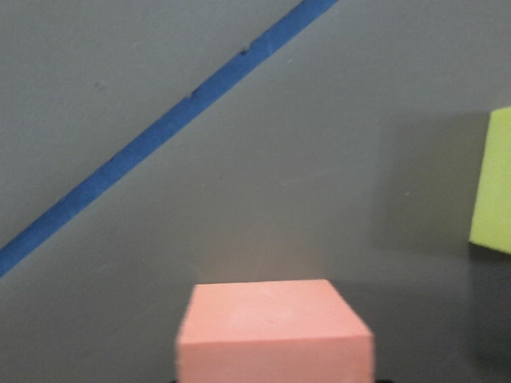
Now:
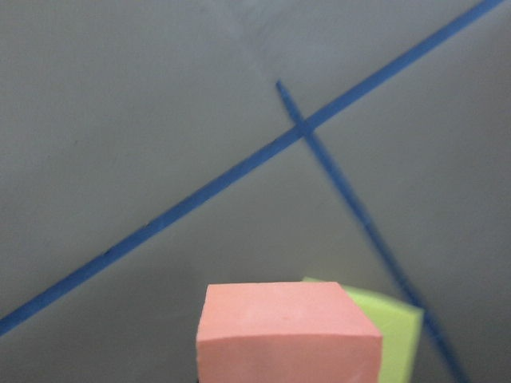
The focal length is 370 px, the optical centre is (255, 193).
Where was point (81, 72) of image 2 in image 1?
out of view
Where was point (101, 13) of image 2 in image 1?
out of view
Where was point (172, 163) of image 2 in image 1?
out of view
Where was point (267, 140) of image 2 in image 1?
out of view
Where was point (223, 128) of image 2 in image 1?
out of view
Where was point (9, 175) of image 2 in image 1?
out of view
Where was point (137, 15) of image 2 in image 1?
out of view
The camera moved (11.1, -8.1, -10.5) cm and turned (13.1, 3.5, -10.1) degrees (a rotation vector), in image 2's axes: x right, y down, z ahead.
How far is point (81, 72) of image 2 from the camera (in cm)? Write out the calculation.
Match in image 1: out of view, so can't triangulate
Estimated depth ≈ 28.3 cm
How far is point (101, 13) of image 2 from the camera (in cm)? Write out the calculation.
Match in image 1: out of view, so can't triangulate
Estimated depth ≈ 28.8 cm
